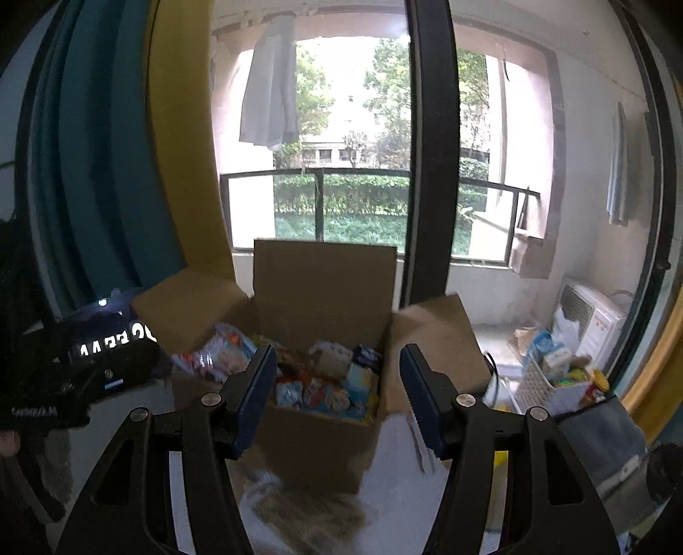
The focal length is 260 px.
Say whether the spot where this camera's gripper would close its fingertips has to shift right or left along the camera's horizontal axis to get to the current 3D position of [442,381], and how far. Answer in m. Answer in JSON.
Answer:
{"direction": "right", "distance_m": 0.037}

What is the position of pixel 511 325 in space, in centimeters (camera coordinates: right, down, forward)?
(147.6, 39.9, 187.8)

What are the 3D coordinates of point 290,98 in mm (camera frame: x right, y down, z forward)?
(-198, -746, 892)

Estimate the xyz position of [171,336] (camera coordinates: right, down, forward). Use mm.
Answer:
(-235, 81, 311)

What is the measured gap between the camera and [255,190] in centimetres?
184.1

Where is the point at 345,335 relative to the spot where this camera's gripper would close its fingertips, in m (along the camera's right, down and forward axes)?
(0.013, 0.066, 0.344)

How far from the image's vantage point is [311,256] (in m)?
0.461

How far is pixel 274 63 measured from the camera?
34.29 inches

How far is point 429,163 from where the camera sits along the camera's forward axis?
0.363 m

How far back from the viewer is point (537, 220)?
5.171ft

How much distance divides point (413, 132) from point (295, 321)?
402 millimetres

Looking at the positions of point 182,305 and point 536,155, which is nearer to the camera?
point 182,305

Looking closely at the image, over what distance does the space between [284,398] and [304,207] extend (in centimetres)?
170.3

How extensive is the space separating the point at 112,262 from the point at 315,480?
50.5 centimetres

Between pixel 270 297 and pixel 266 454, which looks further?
pixel 270 297

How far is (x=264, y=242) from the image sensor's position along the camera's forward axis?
1.559 ft

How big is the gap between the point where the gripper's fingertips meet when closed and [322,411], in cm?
22.9

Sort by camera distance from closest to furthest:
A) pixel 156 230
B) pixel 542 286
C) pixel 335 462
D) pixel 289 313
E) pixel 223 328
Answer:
pixel 335 462 < pixel 223 328 < pixel 156 230 < pixel 289 313 < pixel 542 286

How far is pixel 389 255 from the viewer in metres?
0.433

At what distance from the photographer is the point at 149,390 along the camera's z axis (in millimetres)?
370

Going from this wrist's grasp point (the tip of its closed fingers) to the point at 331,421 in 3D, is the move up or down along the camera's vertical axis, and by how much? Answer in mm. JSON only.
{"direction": "down", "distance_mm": 104}

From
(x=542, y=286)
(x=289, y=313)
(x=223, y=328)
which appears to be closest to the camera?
(x=223, y=328)

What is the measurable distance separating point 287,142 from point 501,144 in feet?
5.594

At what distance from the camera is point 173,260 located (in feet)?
1.309

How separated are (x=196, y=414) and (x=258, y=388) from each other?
2.8 centimetres

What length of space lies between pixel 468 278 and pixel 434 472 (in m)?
1.826

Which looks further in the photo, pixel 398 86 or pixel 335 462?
pixel 398 86
